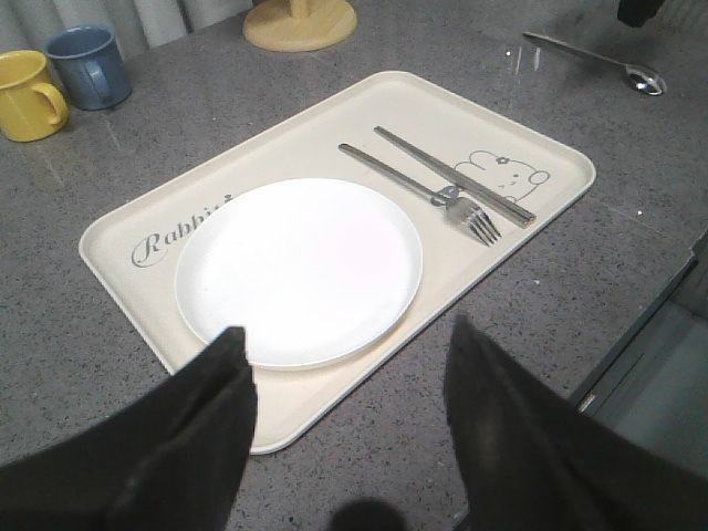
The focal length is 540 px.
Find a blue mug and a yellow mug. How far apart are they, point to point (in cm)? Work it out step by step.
Blue mug: pixel (84, 54), depth ≈ 55.7 cm
Yellow mug: pixel (33, 105), depth ≈ 54.9 cm
Offset across the image ≈ 7.2 cm
Depth offset = 55.7 - 54.9 = 0.8 cm
Straight-line distance = √(offset across the image² + depth offset²) = √(7.2² + 0.8²) = 7.2 cm
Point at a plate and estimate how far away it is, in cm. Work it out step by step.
Position in the image: (305, 262)
Edges: (176, 273), (422, 273)
Apparent size = 422 - 176 = 246 px
Actual size ≈ 18.0 cm
Depth = focal length · actual size / apparent size = 540 · 18.0 / 246 = 39.5 cm
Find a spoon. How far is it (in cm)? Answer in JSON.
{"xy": [643, 77], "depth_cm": 56.9}
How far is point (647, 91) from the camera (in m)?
0.56
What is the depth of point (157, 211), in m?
0.48
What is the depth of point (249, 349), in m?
0.37
